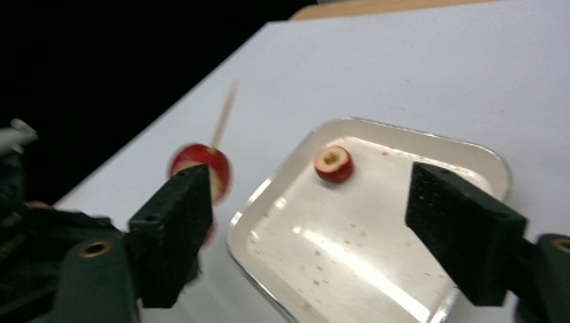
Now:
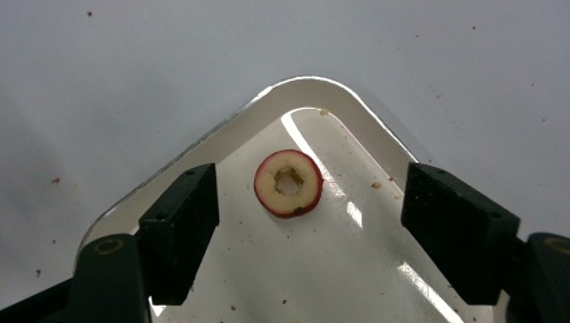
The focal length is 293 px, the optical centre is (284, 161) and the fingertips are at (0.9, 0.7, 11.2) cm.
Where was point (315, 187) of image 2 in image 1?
[346, 159]
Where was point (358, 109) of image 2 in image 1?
[370, 125]
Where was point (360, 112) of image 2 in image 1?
[372, 125]
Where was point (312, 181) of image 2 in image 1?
[344, 157]
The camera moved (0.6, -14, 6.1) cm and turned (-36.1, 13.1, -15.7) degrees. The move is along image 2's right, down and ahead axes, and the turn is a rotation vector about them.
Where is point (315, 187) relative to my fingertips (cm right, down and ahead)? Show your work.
Same point in image 1: (346, 159)
Lens distortion: small
With the camera's turn undone = (346, 159) rotated by (36.1, -13.1, 15.7) degrees = (310, -38)
Shift in y = -38 - 187 = -225 px
Pixels from centre = -38 - 161 = -199 px
Depth = (focal length · move down - pixels from centre · move ahead) / shift = (293 · (-14) - (-199) · 6.1) / (-225) = (-4102 - (-1213.9)) / (-225) = -2888.1 / (-225) = 12.8 cm
Right of the camera = (x - centre x) · depth / focal length = (315 - 284) · 12.8 / 293 = 1.4 cm
Down from the camera = (y - centre y) · depth / focal length = (187 - 161) · 12.8 / 293 = 1.1 cm
Offset = (right, down, depth) - fingertips = (1.4, 1.1, 12.8) - (0.9, 0.7, 11.2) = (0.5, 0.4, 1.6) cm
If I closed now, would that point be between the fingertips? maybe
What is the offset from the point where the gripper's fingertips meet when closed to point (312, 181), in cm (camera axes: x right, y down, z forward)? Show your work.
Same point in image 1: (344, 157)
Lens distortion: small
With the camera's turn undone = (344, 157) rotated by (36.1, -13.1, 15.7) degrees = (309, -42)
Shift in y = -42 - 181 = -223 px
Pixels from centre = -42 - 161 = -203 px
Depth = (focal length · move down - pixels from centre · move ahead) / shift = (293 · (-14) - (-203) · 6.1) / (-223) = (-4102 - (-1238.3)) / (-223) = -2863.7 / (-223) = 12.8 cm
Right of the camera = (x - centre x) · depth / focal length = (312 - 284) · 12.8 / 293 = 1.2 cm
Down from the camera = (y - centre y) · depth / focal length = (181 - 161) · 12.8 / 293 = 0.9 cm
Offset = (right, down, depth) - fingertips = (1.2, 0.9, 12.8) - (0.9, 0.7, 11.2) = (0.3, 0.2, 1.6) cm
If I closed now, would that point be between the fingertips? maybe
